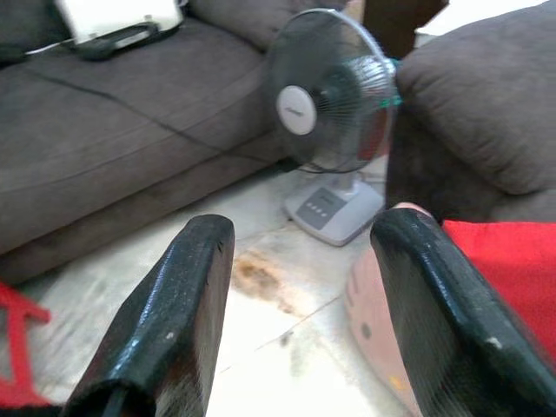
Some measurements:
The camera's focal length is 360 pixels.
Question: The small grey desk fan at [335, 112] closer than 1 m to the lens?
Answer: Yes

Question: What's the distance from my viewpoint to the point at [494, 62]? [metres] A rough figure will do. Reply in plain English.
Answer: Looks like 0.46 m.

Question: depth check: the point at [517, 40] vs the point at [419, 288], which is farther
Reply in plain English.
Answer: The point at [517, 40] is the farther one.

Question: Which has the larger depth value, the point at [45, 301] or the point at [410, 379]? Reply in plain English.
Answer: The point at [45, 301], I'd say.

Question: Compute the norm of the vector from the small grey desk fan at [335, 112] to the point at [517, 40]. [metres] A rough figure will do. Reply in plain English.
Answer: 0.31 m or so.

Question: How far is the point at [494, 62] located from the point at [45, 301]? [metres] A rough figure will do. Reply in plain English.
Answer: They're about 1.07 m apart.

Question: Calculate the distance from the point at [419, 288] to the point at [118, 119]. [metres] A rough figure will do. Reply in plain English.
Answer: Roughly 0.81 m.

